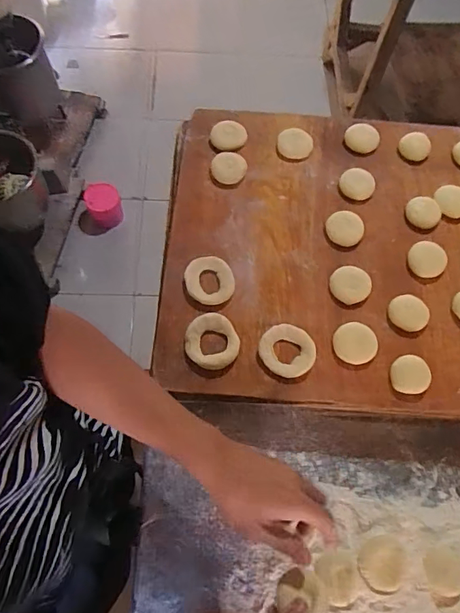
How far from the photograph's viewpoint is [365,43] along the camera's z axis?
80.31 inches

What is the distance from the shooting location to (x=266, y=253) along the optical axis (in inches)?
23.43

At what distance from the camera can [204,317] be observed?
55.3 centimetres

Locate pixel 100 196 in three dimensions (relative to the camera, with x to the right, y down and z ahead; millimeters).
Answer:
(-461, -391, 1628)

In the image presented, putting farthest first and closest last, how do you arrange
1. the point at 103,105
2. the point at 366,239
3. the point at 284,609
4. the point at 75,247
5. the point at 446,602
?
the point at 103,105 → the point at 75,247 → the point at 366,239 → the point at 446,602 → the point at 284,609

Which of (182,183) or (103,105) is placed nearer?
(182,183)

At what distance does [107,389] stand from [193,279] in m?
0.179

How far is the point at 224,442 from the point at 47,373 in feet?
0.616

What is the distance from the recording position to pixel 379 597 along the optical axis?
0.495 metres

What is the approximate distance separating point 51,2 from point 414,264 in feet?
6.558

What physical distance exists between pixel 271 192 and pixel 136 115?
157.2 cm

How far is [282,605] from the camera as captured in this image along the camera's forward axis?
0.420 metres

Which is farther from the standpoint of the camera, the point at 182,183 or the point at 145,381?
the point at 182,183

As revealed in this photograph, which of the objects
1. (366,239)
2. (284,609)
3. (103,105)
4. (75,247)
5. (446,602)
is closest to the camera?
(284,609)

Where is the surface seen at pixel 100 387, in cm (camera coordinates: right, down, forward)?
(-13.1, 8.2, 46.3)

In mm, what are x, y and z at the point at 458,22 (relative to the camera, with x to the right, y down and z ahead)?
(1031, -1282, 2059)

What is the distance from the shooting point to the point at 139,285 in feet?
5.326

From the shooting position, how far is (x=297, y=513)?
429 millimetres

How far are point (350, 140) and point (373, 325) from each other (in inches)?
11.22

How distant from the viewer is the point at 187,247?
1.982 ft

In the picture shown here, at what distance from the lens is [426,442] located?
1.854 ft

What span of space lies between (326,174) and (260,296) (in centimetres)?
20.3

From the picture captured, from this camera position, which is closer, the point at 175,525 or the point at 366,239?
the point at 175,525
